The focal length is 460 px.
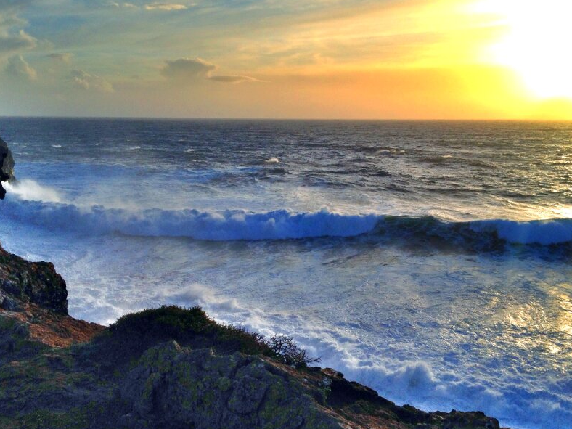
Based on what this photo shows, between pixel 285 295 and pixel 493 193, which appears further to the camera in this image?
pixel 493 193

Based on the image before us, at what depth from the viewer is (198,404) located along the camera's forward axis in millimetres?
5192

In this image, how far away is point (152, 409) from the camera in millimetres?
5432

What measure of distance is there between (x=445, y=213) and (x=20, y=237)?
20.5 meters

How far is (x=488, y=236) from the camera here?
2002 centimetres

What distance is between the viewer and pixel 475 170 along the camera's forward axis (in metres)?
39.4

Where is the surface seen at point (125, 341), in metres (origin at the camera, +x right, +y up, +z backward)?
(-2.46, -1.96, -7.20)

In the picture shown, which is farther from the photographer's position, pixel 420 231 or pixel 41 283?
pixel 420 231

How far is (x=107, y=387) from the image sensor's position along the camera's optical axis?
6114 millimetres

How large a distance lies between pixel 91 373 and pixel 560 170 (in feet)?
142

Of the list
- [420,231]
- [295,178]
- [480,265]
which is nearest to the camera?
[480,265]

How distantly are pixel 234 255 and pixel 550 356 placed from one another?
12159 mm

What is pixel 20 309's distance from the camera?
834cm

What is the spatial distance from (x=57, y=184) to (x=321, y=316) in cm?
2723

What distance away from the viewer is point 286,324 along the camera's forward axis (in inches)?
466

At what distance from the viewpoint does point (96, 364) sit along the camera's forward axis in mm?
6645

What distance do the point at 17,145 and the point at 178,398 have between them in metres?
67.5

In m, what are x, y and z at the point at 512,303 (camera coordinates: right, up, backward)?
(6.43, -2.52, -12.98)

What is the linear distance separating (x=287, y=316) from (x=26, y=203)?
20.1 m

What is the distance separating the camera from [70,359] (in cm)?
665

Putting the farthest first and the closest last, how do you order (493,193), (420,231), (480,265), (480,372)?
(493,193) > (420,231) > (480,265) > (480,372)

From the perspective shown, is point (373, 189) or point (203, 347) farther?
point (373, 189)

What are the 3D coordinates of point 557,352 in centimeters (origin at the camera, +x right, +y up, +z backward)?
(606, -308, -1018)
